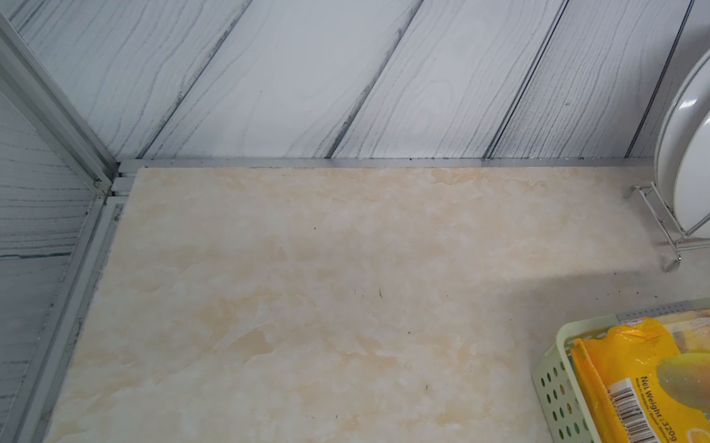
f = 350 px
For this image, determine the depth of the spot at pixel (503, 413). 29.4 centimeters
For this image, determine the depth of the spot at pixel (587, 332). 25.2 centimeters
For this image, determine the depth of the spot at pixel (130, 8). 40.1 centimeters
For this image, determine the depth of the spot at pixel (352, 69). 43.1 centimeters
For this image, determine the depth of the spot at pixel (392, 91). 44.8 centimeters
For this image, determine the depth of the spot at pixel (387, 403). 30.8 centimeters
